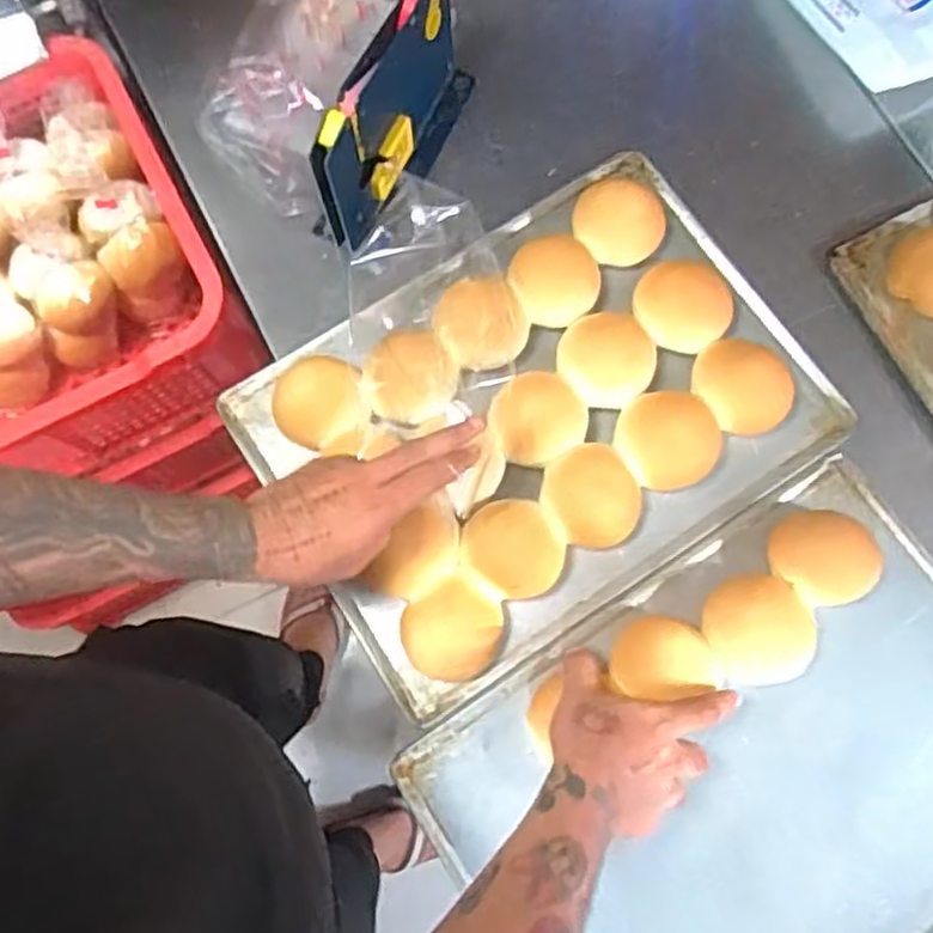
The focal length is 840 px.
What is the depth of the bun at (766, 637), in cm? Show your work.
Opposite edges: (700, 630), (818, 630)
True size ≈ 9.1 cm
Apparent size = 818 - 700 = 118 px
Depth = focal length × true size / apparent size = 840 × 9.1 / 118 = 64.8 cm
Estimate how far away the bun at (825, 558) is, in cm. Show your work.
Opposite edges: (767, 559), (883, 559)
True size ≈ 9.2 cm
Apparent size = 883 - 767 = 116 px
Depth = focal length × true size / apparent size = 840 × 9.2 / 116 = 66.6 cm
